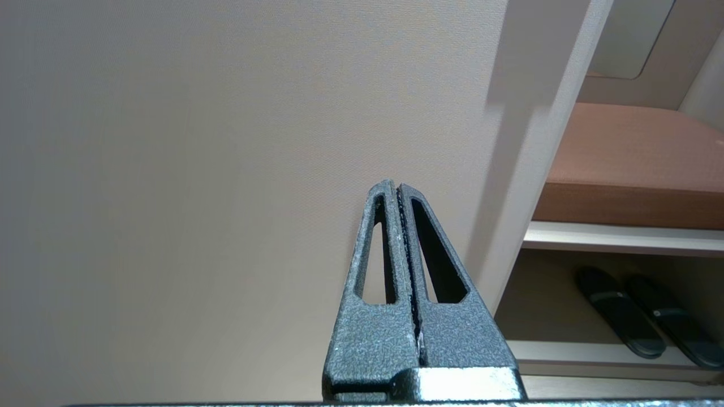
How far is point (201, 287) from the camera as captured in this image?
533 millimetres

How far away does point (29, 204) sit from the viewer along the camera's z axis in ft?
1.478

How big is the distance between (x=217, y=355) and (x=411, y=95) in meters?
0.524

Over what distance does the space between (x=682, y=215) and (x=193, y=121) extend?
2.626ft

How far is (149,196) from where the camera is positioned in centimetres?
45.0

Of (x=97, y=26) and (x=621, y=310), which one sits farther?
(x=621, y=310)

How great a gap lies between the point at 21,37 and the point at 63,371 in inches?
21.82

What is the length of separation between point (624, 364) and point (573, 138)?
1.763 ft

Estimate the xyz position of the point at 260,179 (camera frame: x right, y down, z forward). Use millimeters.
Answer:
(-124, -35, 443)

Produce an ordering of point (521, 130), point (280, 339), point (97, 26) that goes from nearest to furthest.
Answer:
point (97, 26) → point (521, 130) → point (280, 339)

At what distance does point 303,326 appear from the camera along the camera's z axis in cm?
58.5

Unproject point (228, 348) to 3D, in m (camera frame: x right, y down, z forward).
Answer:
(-0.224, 0.232, 0.607)

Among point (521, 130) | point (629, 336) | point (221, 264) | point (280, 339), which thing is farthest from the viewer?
point (629, 336)

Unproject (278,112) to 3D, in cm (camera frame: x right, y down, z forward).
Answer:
(-9.3, -10.5, 40.0)

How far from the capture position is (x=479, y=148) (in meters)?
0.433

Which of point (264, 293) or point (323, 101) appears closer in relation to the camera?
point (323, 101)

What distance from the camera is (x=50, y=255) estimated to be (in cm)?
49.2

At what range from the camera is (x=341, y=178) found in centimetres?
44.7

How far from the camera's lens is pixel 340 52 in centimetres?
37.0

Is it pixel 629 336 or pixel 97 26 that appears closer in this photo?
pixel 97 26

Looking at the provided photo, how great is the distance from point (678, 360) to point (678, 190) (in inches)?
18.64

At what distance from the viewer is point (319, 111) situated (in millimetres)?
401

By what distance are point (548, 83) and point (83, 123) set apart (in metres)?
0.506
